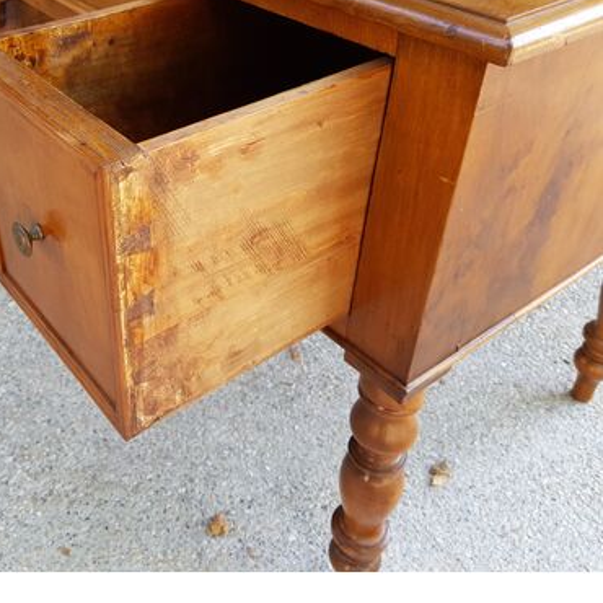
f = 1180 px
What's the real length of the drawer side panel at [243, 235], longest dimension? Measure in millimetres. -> Around 424 millimetres, longest side.
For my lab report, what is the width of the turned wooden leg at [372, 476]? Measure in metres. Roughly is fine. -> I'd put it at 0.08 metres.
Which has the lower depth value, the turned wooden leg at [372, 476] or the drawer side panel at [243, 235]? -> The nearer one is the drawer side panel.
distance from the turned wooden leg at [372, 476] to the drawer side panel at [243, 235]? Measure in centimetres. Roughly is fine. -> That's roughly 45 centimetres.
